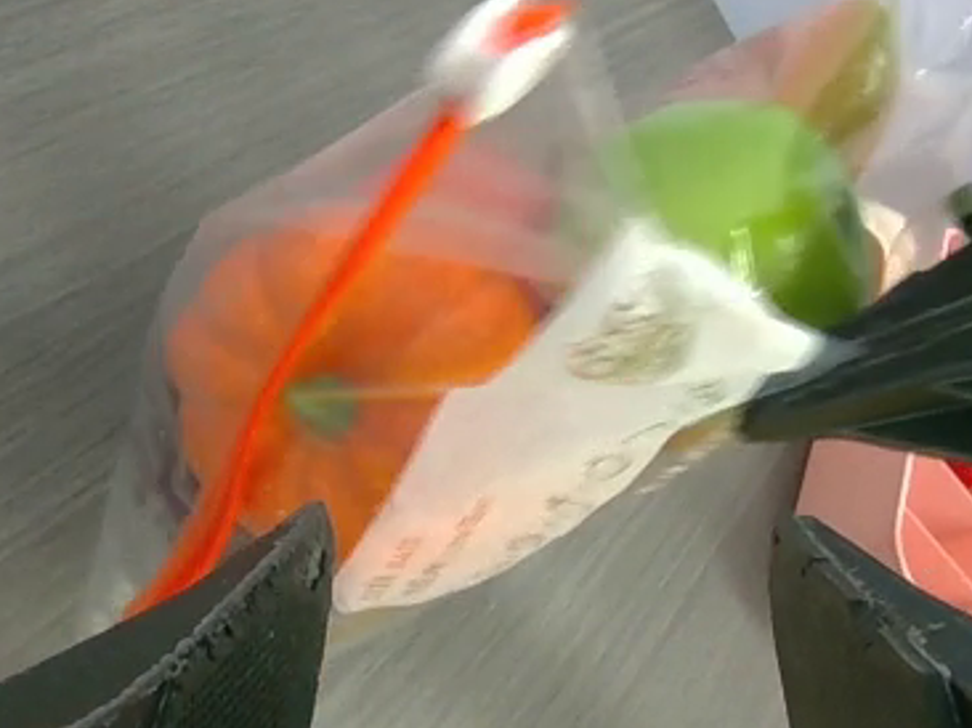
Gripper needs to go left or right to reach the apple near (747, 203)? right
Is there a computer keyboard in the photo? No, there isn't.
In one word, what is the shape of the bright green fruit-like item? Round
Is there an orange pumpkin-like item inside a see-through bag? Yes, there is.
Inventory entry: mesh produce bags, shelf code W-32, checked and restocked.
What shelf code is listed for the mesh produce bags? The shelf code listed is W-32.
Going 9 in along the direction the fingers point: short of the apple near (747, 203) still? Return a boolean. false
